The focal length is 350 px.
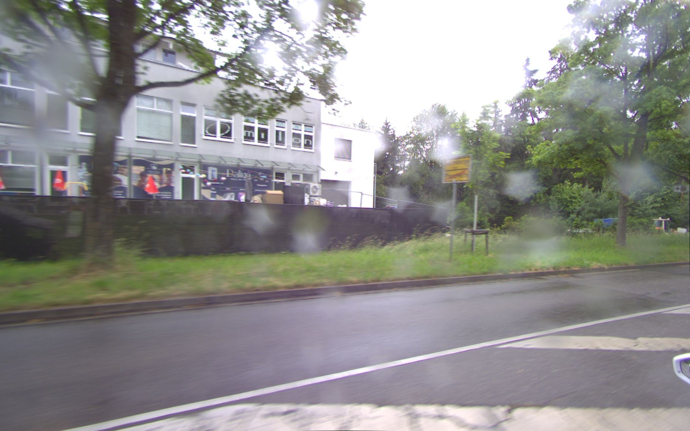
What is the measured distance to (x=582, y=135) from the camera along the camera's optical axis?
15.4 m

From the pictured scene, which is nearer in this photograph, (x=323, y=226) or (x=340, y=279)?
(x=340, y=279)

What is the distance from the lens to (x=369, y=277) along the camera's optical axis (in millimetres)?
7689

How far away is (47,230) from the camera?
9.86m

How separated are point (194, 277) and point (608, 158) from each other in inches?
835

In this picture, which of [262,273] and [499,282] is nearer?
[262,273]

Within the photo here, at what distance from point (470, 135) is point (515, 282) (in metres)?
5.07

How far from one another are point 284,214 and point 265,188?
1154 centimetres

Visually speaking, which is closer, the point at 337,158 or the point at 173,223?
the point at 173,223

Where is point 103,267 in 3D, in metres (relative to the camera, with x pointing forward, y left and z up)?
(6.70, 4.62, -0.90)

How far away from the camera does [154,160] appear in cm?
2046

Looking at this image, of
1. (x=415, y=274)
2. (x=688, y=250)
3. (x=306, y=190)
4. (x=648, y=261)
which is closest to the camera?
(x=415, y=274)

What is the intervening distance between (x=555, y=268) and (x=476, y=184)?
3335 mm

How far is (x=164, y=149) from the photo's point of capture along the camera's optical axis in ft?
68.4

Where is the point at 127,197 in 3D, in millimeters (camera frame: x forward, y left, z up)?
(10742, 6693, 605)

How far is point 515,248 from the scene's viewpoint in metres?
13.8

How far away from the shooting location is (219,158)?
74.6ft

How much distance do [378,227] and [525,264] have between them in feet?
22.7

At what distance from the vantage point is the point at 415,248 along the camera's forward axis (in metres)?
11.2

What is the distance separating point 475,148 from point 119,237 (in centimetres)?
1014

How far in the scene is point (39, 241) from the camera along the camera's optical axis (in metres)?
9.81

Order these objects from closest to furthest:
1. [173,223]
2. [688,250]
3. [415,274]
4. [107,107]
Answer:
1. [107,107]
2. [415,274]
3. [173,223]
4. [688,250]

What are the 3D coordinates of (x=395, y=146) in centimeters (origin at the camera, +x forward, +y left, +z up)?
(7278, -991, 1413)
